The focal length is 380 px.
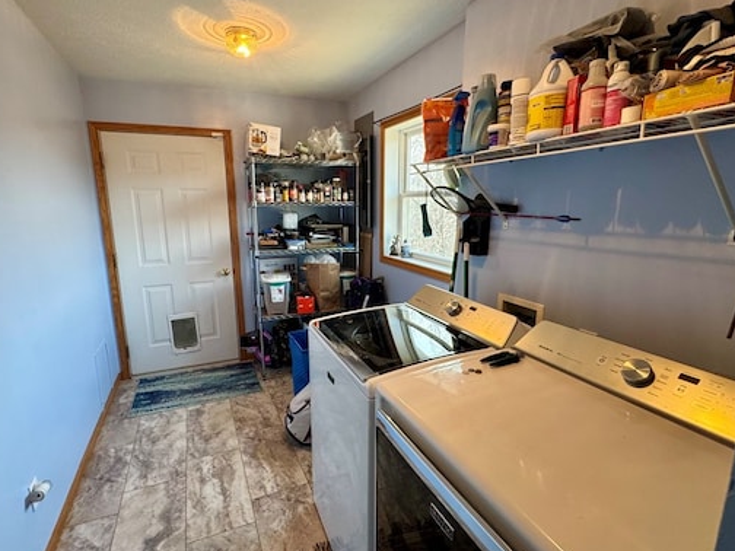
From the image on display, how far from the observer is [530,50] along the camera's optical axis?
151 centimetres

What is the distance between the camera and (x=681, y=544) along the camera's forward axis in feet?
1.87

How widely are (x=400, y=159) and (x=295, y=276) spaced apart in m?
1.35

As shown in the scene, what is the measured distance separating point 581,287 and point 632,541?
3.08 ft

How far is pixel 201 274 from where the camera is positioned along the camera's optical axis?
3130mm

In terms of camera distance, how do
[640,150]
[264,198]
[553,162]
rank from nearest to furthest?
[640,150] < [553,162] < [264,198]

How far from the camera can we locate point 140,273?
116 inches

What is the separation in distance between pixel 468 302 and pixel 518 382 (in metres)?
0.53

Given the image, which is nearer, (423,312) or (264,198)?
(423,312)

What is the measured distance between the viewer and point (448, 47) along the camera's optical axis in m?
2.07

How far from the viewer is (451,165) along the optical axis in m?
1.68

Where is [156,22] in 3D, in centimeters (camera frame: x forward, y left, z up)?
(188, 106, 126)

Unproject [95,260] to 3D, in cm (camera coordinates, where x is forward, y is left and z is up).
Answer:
(261, 192, 11)

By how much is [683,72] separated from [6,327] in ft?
7.11

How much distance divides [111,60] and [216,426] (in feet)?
7.90

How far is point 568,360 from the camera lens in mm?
1135

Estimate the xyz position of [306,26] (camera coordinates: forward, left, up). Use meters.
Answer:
(1.96, 0.32, 1.28)

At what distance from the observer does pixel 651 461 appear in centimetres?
75

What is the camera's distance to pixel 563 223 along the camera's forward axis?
4.65ft

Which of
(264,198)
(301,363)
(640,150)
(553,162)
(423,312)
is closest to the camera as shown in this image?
(640,150)

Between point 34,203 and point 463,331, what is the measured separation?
1976 mm

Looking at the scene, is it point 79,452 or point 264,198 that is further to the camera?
point 264,198

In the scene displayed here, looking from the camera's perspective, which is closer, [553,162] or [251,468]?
[553,162]
